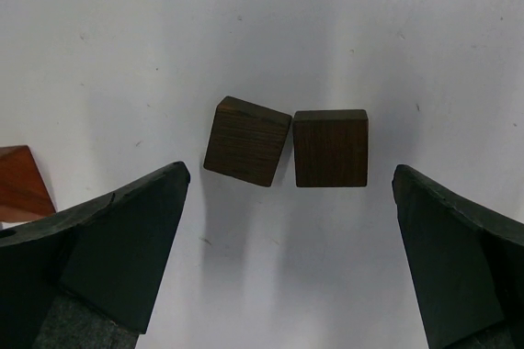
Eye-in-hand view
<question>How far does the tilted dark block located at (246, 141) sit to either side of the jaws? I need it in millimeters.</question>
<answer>Left 17 mm</answer>
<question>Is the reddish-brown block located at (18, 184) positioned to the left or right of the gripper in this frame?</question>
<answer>Left</answer>
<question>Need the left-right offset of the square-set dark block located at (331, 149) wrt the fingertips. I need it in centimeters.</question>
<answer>Right 1.7 cm</answer>
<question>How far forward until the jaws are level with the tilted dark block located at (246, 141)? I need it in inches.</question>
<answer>0.3 in</answer>
